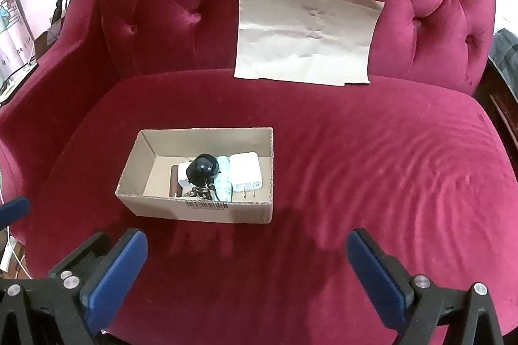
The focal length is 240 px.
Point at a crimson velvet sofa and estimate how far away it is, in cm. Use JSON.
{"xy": [371, 202], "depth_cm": 32.9}
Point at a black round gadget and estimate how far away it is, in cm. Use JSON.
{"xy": [204, 165], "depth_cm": 33.2}
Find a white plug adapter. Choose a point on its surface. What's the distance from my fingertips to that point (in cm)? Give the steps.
Where the fingertips would meet: pixel (252, 224), depth ≈ 12.9 cm
White plug adapter: pixel (247, 176), depth ≈ 33.9 cm
Ahead = object depth - fingertip depth = 33.9 - 12.9 = 21.0 cm
Right of the fingertips ≈ -0.5 cm
Down from the fingertips ≈ -1.0 cm
Distance = √(ahead² + right² + down²) = √(21.0² + (-0.5)² + (-1.0)²) = 21.0 cm
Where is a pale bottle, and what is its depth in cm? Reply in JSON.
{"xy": [224, 183], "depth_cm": 34.5}
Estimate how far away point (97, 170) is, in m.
0.41
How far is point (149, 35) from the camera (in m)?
0.54
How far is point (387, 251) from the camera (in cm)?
28.3
